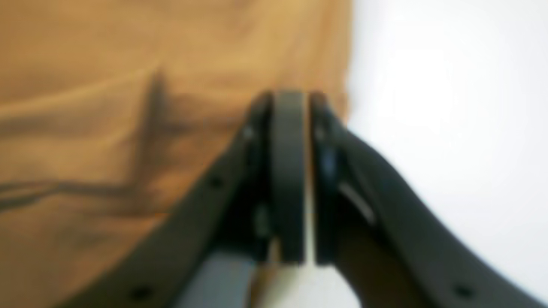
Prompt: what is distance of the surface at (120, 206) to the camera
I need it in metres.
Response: 0.213 metres

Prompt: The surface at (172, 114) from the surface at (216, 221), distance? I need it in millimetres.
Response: 158 millimetres

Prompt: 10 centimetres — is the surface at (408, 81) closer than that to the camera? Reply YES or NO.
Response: NO

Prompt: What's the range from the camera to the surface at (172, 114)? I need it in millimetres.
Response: 221 millimetres

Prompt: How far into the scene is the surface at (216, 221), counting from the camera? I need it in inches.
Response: 2.9 inches

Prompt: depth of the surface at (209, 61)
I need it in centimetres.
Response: 22.7 centimetres

